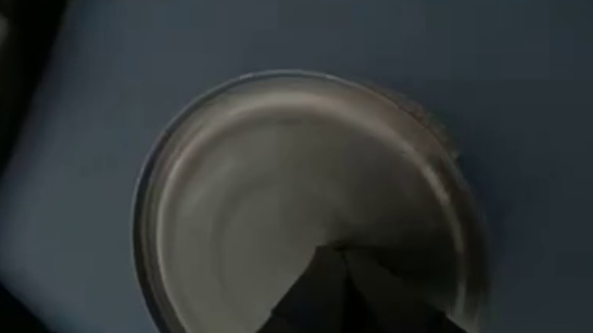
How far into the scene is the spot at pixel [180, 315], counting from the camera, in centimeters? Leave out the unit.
13.4
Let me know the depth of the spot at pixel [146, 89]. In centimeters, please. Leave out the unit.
15.1
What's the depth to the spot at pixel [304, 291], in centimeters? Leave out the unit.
8.2
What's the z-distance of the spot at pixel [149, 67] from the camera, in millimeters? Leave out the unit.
149
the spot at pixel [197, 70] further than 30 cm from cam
No.
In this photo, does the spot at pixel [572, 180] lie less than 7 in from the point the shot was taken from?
Yes.
